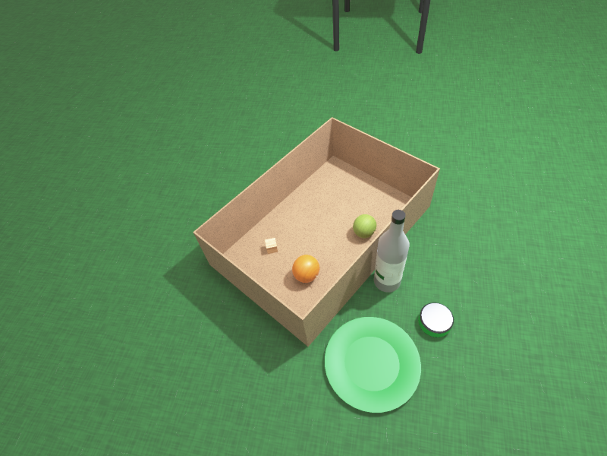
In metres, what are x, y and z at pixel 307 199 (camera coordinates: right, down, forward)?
(0.014, -0.096, 1.339)

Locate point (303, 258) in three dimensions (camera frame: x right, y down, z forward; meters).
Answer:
(-0.001, 0.084, 1.110)

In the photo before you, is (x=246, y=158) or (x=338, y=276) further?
(x=246, y=158)

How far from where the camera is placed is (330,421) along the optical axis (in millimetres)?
929

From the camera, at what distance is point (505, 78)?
1.65 m

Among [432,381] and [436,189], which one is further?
[436,189]

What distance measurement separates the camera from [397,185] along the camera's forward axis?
1.32 m

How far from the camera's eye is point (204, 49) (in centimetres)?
199.0

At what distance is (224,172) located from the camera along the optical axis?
1454 millimetres

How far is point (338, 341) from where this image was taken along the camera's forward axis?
40.52 inches

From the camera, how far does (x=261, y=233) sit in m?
1.27

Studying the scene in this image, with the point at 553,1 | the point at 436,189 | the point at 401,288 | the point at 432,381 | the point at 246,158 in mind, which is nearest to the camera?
the point at 432,381

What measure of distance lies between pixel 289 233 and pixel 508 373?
0.70m

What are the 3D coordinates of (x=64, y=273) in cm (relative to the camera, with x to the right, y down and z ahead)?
(-74.5, 14.3, 124.1)

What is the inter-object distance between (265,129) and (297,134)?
135mm

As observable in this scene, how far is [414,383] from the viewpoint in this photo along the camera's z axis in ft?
3.12

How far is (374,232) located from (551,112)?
34.84 inches

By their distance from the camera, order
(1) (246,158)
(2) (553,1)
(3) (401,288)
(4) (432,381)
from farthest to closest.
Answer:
(2) (553,1) → (1) (246,158) → (3) (401,288) → (4) (432,381)

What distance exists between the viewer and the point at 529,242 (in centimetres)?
117.2

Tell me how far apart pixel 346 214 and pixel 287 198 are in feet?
0.69

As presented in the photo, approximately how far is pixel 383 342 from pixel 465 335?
21.1cm

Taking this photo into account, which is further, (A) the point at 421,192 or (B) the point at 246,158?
(B) the point at 246,158

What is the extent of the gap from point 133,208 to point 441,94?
1270mm
